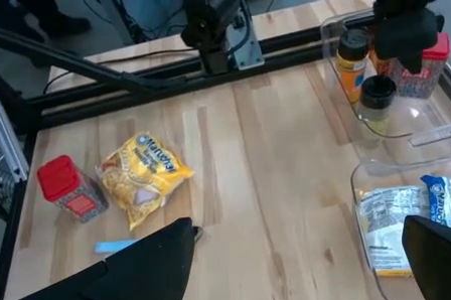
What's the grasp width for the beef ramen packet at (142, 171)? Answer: 106 mm.
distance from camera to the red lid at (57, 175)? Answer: 442 mm.
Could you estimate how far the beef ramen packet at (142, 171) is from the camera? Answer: 481 mm.
